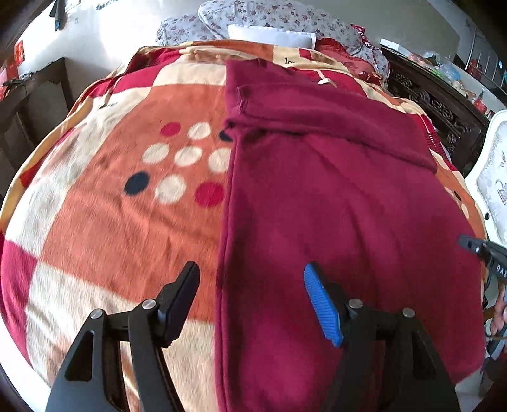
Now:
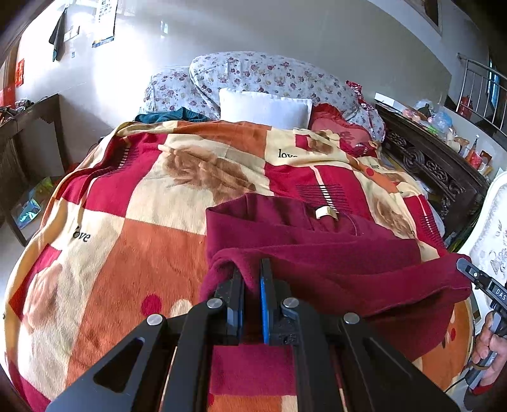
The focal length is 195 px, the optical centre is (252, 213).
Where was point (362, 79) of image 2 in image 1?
[367, 24]
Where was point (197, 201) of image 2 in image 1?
[217, 68]
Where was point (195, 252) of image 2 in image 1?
[215, 96]
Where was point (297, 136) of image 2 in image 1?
[301, 50]
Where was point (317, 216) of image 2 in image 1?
[320, 83]
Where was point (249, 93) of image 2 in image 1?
[256, 28]
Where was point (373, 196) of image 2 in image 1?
[374, 97]
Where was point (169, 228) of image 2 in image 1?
[192, 84]
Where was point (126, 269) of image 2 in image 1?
[150, 112]
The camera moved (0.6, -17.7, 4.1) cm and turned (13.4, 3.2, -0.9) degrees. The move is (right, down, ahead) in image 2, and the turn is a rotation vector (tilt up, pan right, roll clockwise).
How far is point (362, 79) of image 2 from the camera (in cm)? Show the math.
Match in image 1: (367, 24)
Lens distortion: too large to triangulate
Depth by eye ≈ 96.9 cm
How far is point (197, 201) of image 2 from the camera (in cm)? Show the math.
Match in image 1: (217, 68)
Lens distortion: too large to triangulate
Depth by eye ≈ 29.3 cm
